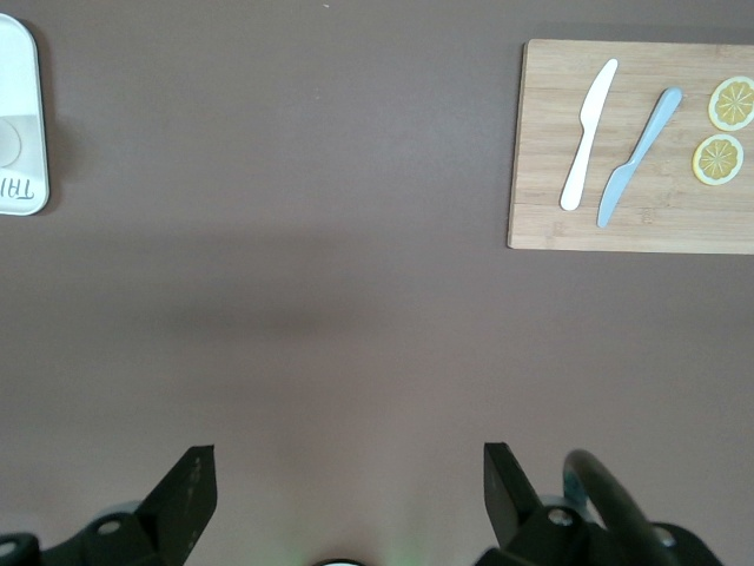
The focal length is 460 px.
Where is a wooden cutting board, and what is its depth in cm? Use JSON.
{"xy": [668, 211], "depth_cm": 55.9}
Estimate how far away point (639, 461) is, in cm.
64.6
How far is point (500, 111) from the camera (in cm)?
54.0
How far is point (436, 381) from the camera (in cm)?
61.4
